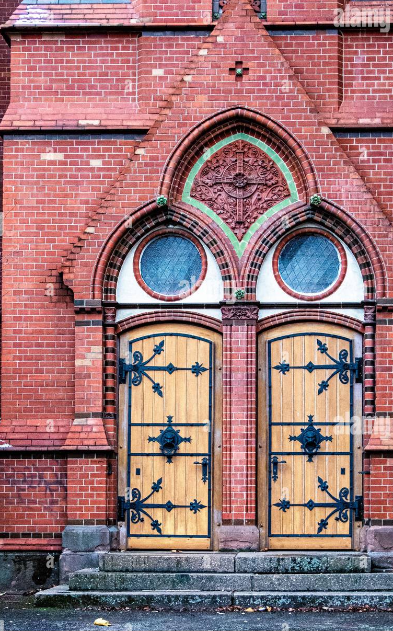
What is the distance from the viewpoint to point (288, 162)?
1216 cm

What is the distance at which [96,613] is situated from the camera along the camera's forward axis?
1046cm

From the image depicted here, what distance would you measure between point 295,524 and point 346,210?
3.81m

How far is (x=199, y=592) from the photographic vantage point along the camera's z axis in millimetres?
10682

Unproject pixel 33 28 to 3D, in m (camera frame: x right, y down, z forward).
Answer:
(-2.05, -3.61, 12.49)

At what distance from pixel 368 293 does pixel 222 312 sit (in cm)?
177

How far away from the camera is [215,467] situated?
11.9 metres

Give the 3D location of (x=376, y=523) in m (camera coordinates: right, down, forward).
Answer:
(2.11, 2.44, 11.61)

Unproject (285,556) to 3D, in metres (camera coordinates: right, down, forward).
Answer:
(0.99, 2.70, 11.12)

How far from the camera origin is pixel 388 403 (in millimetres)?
11719

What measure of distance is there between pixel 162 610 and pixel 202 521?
154cm

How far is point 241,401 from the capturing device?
11753 mm

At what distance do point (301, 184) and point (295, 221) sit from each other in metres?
0.47

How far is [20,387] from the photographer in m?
12.1

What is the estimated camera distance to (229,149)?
1222cm

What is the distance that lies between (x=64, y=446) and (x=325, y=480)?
3141 mm

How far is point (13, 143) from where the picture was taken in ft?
40.7

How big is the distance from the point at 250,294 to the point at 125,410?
6.78 feet
